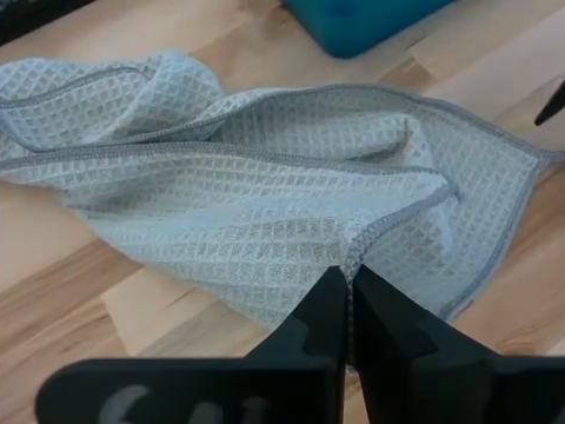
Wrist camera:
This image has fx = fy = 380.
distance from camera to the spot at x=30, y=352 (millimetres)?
around 232 millimetres

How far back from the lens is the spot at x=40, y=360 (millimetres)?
around 230 millimetres

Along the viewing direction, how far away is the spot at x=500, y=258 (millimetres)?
around 221 millimetres

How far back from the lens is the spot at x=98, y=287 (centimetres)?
around 24.2 centimetres

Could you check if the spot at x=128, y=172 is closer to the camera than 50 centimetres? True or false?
true

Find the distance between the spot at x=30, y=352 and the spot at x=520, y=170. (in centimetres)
around 32.3 centimetres

